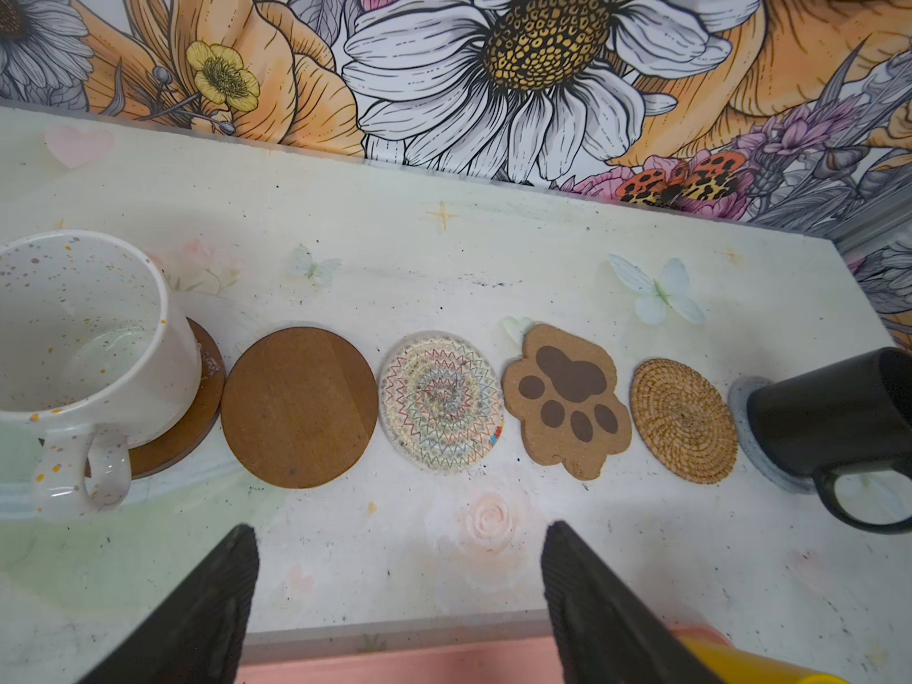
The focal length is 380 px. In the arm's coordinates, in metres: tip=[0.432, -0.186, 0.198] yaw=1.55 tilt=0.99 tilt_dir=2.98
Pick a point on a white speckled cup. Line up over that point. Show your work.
White speckled cup: at (58, 350)
Where the gripper would land: (337, 558)
Error right in the image ≈ -0.178 m
Error up in the image ≈ 0.102 m
Image right, in the arm's axes = (cos(yaw), sin(yaw)) = (cos(1.55), sin(1.55)) = (0.021, 1.000)
Image up, in the arm's axes = (-sin(yaw), cos(yaw)) = (-1.000, 0.021)
Move = error right × image right + error up × image up = -0.178 × (0.021, 1.000) + 0.102 × (-1.000, 0.021) = (-0.106, -0.176) m
New position = tip + move = (0.432, -0.186) + (-0.106, -0.176) = (0.326, -0.362) m
Length of the move = √((-0.106)² + (-0.176)²) = 0.205 m
Lined up already (within 0.02 m)? 0.205 ≥ 0.02, so no
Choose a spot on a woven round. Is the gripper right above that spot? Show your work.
Woven round: at (440, 402)
Where the gripper would land: (337, 558)
Error right in the image ≈ 0.072 m
Error up in the image ≈ 0.101 m
Image right, in the arm's axes = (cos(yaw), sin(yaw)) = (cos(1.55), sin(1.55)) = (0.021, 1.000)
Image up, in the arm's axes = (-sin(yaw), cos(yaw)) = (-1.000, 0.021)
Move = error right × image right + error up × image up = 0.072 × (0.021, 1.000) + 0.101 × (-1.000, 0.021) = (-0.099, 0.074) m
New position = tip + move = (0.432, -0.186) + (-0.099, 0.074) = (0.333, -0.112) m
Length of the move = √((-0.099)² + 0.074²) = 0.124 m
Lined up (within 0.02 m)? 0.124 ≥ 0.02, so no
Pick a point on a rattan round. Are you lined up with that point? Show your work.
Rattan round: at (685, 421)
Where the gripper would land: (337, 558)
Error right in the image ≈ 0.305 m
Error up in the image ≈ 0.100 m
Image right, in the arm's axes = (cos(yaw), sin(yaw)) = (cos(1.55), sin(1.55)) = (0.021, 1.000)
Image up, in the arm's axes = (-sin(yaw), cos(yaw)) = (-1.000, 0.021)
Move = error right × image right + error up × image up = 0.305 × (0.021, 1.000) + 0.100 × (-1.000, 0.021) = (-0.094, 0.307) m
New position = tip + move = (0.432, -0.186) + (-0.094, 0.307) = (0.338, 0.121) m
Length of the move = √((-0.094)² + 0.307²) = 0.321 m
Lined up (within 0.02 m)? 0.321 ≥ 0.02, so no
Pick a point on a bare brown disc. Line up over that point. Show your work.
Bare brown disc: at (299, 409)
Where the gripper would land: (337, 558)
Error right in the image ≈ -0.035 m
Error up in the image ≈ 0.086 m
Image right, in the arm's axes = (cos(yaw), sin(yaw)) = (cos(1.55), sin(1.55)) = (0.021, 1.000)
Image up, in the arm's axes = (-sin(yaw), cos(yaw)) = (-1.000, 0.021)
Move = error right × image right + error up × image up = -0.035 × (0.021, 1.000) + 0.086 × (-1.000, 0.021) = (-0.087, -0.033) m
New position = tip + move = (0.432, -0.186) + (-0.087, -0.033) = (0.345, -0.219) m
Length of the move = √((-0.087)² + (-0.033)²) = 0.093 m
Lined up already (within 0.02 m)? 0.093 ≥ 0.02, so no
